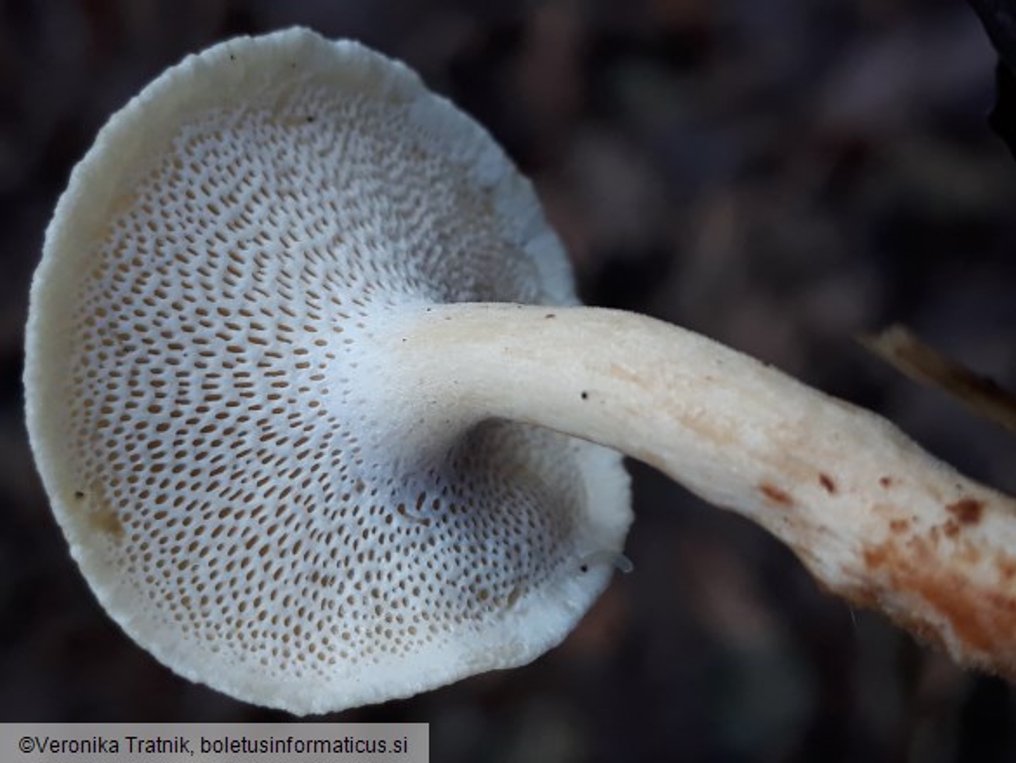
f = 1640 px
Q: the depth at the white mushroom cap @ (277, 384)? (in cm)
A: Approx. 10.0 cm
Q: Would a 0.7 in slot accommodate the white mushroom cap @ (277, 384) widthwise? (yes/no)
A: No
